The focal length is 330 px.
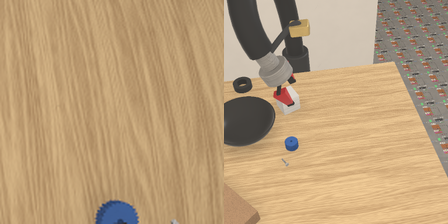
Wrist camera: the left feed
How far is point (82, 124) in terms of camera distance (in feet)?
0.96

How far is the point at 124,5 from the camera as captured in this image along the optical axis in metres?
0.33

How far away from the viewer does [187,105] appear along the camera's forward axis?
1.072 ft

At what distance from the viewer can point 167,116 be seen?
31.8 centimetres

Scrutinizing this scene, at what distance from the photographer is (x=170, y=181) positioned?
1.013 ft

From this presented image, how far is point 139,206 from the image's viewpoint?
0.972 feet
